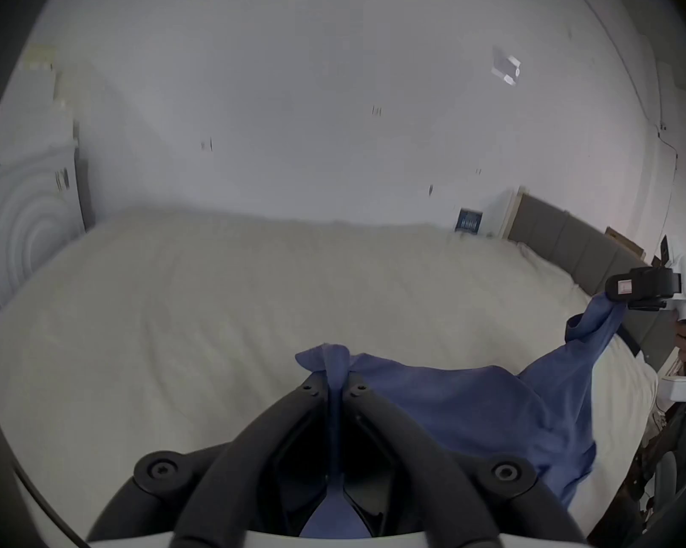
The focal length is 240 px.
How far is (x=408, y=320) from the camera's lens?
1.558ft

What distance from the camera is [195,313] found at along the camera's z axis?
1.230 feet

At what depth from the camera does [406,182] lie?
1.008 metres

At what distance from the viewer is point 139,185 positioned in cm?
71.9

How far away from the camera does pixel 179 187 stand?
782 mm

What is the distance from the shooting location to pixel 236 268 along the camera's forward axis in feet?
1.712

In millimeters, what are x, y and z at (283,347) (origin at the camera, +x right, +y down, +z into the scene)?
(-93, 117, 362)

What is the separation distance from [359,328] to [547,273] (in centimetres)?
96.4

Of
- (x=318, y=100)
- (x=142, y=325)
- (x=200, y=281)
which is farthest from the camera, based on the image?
(x=318, y=100)

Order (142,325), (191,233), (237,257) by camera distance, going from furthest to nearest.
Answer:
(191,233) > (237,257) > (142,325)

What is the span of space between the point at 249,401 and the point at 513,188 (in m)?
1.596

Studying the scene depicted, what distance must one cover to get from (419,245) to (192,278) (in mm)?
727

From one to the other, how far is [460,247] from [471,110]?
2.260 feet

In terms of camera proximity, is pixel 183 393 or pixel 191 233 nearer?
pixel 183 393

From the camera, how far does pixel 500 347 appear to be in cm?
43.9

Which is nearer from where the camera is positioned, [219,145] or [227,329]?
[227,329]

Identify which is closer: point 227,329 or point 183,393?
point 183,393

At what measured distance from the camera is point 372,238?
32.44 inches

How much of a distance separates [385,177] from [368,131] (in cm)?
21.4

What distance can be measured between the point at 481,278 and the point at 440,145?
2.116 feet

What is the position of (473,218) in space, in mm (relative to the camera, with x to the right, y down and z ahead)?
(731, -302, 1199)

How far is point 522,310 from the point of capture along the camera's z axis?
1.884 ft

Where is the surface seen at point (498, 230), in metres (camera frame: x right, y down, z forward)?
(0.964, -0.263, 1.283)
